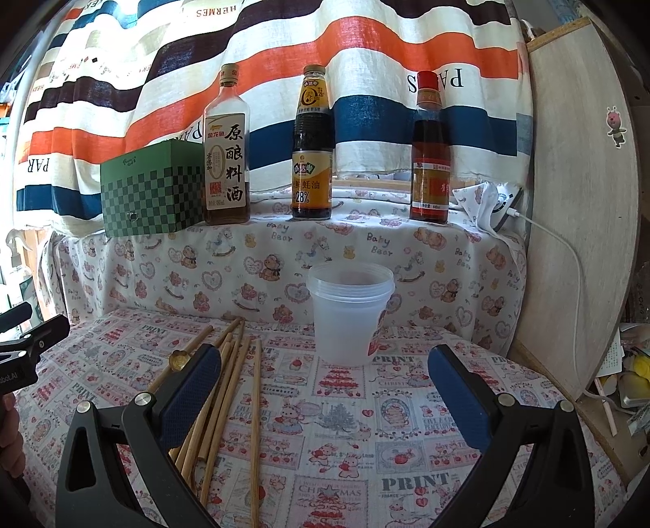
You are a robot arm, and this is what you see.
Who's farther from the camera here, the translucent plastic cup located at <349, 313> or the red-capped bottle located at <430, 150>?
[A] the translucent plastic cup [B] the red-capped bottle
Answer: [B] the red-capped bottle
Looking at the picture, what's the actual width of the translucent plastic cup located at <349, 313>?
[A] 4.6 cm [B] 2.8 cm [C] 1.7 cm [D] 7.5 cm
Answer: [D] 7.5 cm
